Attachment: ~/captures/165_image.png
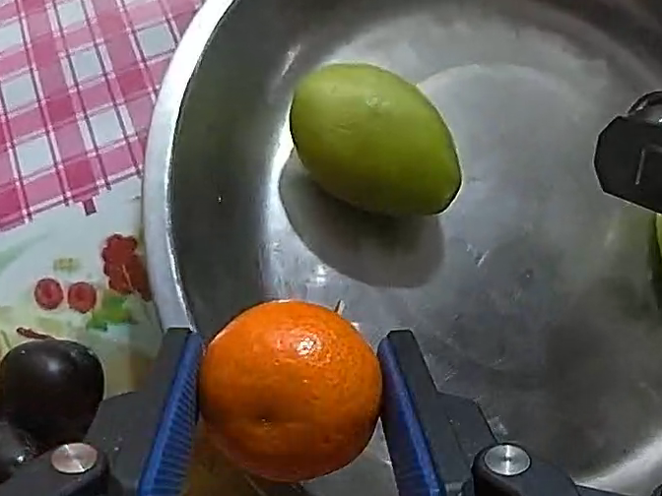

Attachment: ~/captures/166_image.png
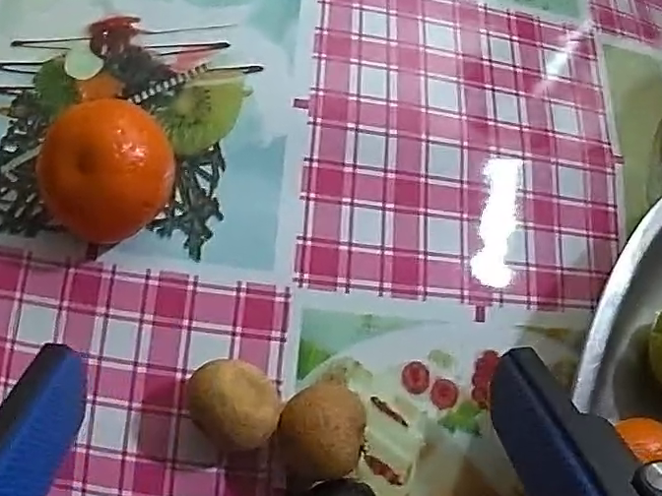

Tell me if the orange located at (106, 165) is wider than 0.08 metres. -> No.
